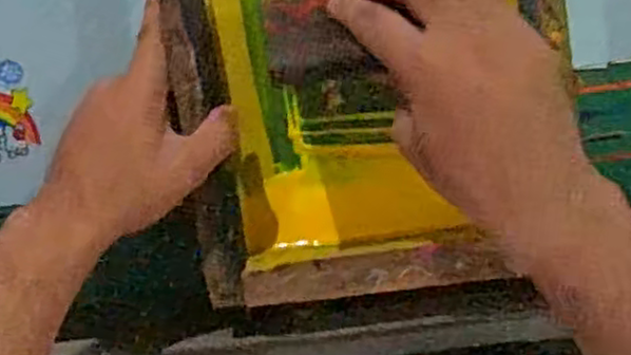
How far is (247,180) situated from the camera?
0.513 m

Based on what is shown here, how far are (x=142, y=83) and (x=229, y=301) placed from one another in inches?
5.86

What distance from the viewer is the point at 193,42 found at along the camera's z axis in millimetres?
473

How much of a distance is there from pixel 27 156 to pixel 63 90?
5.4 centimetres

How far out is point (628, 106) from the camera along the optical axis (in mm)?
496

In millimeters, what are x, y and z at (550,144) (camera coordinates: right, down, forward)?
(111, -16, 358)

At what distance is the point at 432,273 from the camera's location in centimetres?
47.7

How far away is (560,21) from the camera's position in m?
0.453

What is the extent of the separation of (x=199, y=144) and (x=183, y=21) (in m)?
0.079

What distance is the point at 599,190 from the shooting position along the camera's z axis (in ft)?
1.161

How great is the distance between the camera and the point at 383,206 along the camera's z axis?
0.505m

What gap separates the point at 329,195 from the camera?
0.512 meters

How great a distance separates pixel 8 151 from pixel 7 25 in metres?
0.086

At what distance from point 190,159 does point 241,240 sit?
0.081 m

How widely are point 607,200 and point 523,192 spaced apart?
0.037 metres

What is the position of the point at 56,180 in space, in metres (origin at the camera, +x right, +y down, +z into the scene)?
(-0.154, 0.001, 0.446)

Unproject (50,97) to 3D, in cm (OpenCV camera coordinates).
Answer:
(-18.3, -5.5, 51.6)

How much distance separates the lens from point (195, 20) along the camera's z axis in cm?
47.5
